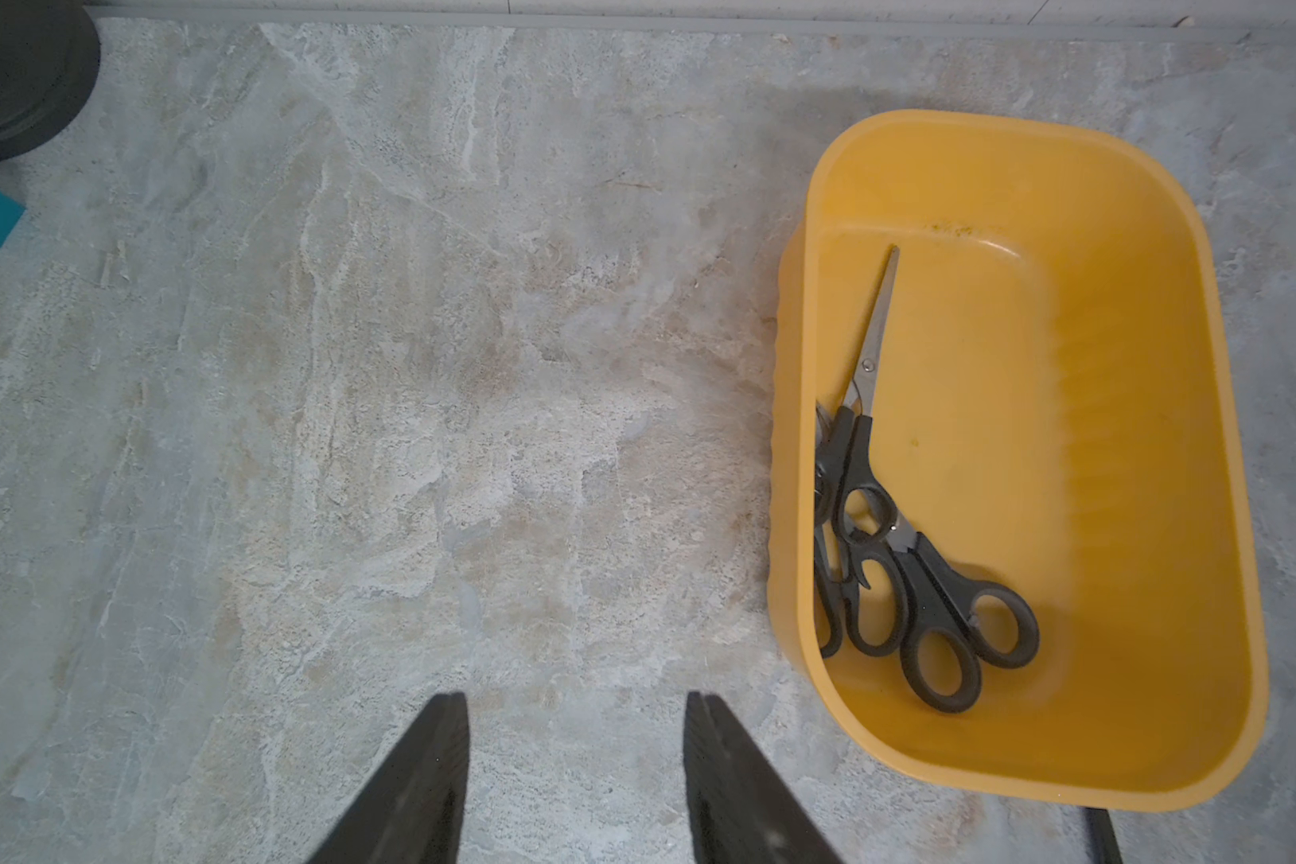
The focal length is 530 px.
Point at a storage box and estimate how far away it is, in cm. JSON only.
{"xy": [1160, 406], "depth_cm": 22.1}
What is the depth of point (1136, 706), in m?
0.210
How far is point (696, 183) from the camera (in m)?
0.292
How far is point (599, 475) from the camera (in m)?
0.261
